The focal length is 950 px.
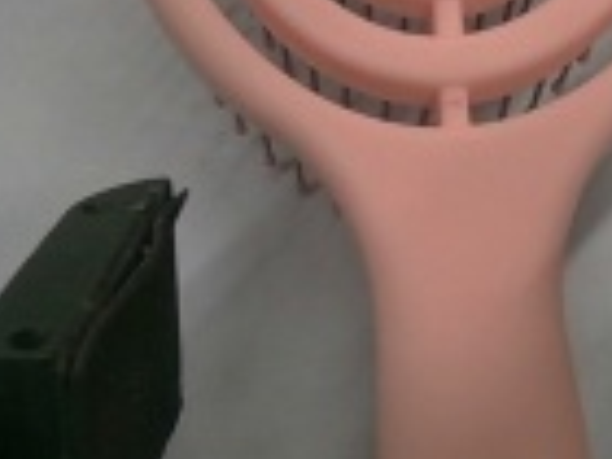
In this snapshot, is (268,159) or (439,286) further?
(268,159)

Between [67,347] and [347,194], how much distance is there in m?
0.043

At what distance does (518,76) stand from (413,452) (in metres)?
0.042

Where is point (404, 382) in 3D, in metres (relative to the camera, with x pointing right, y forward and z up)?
(0.010, 0.096, -0.015)

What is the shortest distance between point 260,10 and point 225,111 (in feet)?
0.090

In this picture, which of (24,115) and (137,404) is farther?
(24,115)

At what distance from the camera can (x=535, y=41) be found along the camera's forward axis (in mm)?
102

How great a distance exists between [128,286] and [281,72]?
4.0 cm

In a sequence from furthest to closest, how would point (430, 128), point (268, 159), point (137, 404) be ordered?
point (268, 159) → point (430, 128) → point (137, 404)

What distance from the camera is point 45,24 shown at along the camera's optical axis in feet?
0.434

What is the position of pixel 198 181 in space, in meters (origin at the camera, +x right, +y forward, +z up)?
(-0.014, 0.126, 0.006)

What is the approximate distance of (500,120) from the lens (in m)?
0.105

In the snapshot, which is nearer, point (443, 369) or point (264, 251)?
point (443, 369)

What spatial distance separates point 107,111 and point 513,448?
7.0 centimetres

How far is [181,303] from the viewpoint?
12.2cm

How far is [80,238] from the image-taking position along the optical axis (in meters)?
0.083

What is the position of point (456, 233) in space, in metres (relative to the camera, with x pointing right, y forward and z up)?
(0.016, 0.100, 0.000)

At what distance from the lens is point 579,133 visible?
0.102 meters

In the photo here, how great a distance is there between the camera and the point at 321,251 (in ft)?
0.407

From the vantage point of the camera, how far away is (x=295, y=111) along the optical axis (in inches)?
4.07

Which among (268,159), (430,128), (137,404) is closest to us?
(137,404)

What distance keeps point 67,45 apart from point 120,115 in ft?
0.043

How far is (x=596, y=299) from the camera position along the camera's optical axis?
0.404ft
